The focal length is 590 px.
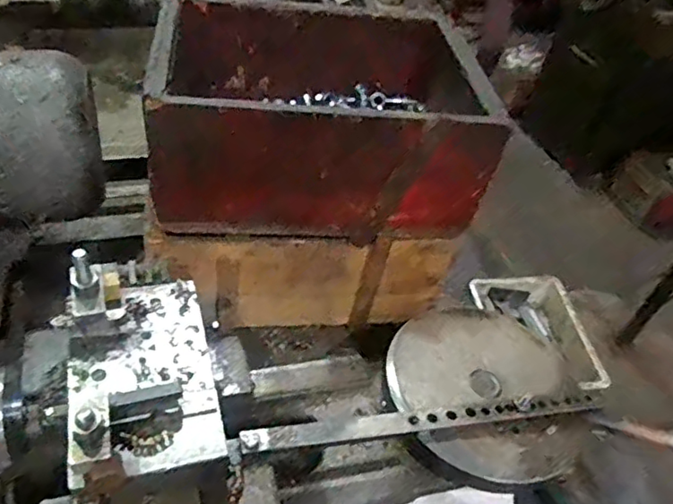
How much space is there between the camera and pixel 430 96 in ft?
2.573

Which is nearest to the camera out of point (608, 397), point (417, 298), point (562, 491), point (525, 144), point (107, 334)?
point (107, 334)

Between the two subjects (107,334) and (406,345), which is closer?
(107,334)

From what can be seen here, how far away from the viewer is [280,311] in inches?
29.54

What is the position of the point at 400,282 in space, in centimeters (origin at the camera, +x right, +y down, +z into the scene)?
(7.7, 3.8, 73.9)

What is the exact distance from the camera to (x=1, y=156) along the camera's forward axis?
58.1 cm

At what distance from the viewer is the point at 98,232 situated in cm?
85.5

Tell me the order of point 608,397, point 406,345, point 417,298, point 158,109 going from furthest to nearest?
point 608,397, point 417,298, point 406,345, point 158,109

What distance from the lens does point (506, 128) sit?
0.602 metres

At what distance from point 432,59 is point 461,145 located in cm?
20.4

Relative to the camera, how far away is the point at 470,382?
0.582m

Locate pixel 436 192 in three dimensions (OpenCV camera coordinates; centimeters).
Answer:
(10.4, -6.2, 63.7)

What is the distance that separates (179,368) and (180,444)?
0.220 feet

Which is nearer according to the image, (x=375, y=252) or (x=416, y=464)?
(x=416, y=464)

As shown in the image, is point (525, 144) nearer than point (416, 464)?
No

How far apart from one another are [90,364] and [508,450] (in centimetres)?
36.7

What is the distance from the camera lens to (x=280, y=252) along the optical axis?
0.668m

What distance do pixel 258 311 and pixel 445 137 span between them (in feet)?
1.026

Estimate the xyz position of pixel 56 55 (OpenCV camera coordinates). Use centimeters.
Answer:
(-31.3, -21.9, 64.4)

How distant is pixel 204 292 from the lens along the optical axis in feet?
2.317

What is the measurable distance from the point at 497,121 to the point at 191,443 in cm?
40.8

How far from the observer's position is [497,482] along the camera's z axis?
51.6cm

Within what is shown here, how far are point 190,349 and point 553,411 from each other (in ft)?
1.089
